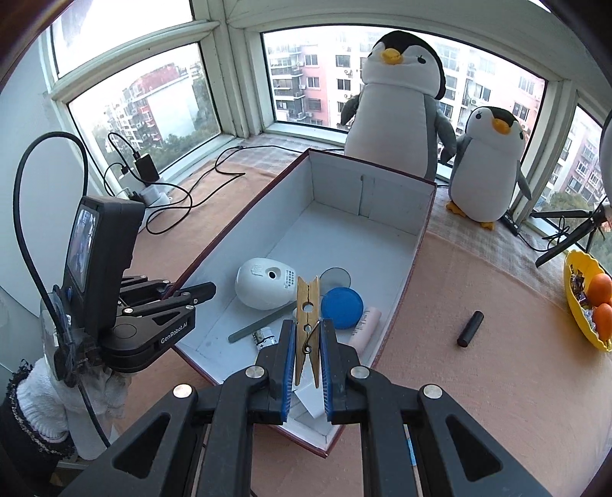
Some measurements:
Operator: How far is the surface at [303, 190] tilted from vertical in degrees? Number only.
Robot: 1
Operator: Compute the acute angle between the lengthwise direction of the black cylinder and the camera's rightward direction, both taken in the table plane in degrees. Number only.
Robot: 40
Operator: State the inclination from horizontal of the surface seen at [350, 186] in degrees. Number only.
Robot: 89
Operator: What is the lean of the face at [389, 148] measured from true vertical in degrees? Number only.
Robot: 14
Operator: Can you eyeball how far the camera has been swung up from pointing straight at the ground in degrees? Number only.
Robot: 39
